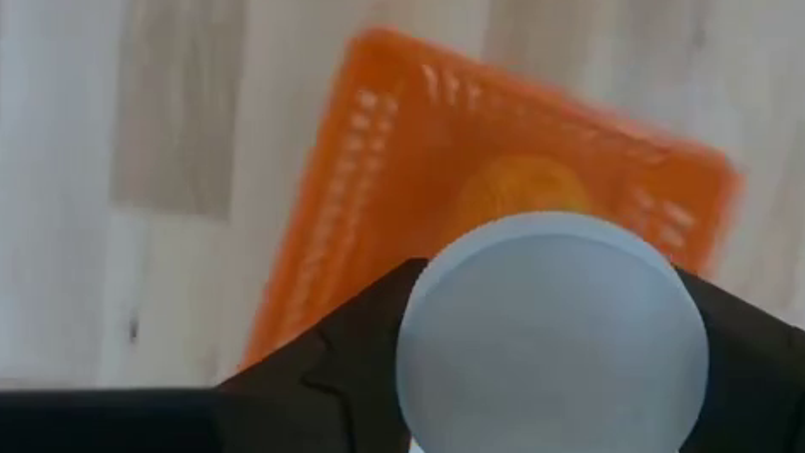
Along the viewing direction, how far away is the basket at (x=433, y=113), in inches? 7.9in
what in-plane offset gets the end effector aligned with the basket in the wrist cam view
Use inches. left 1.1in; up 0.4in
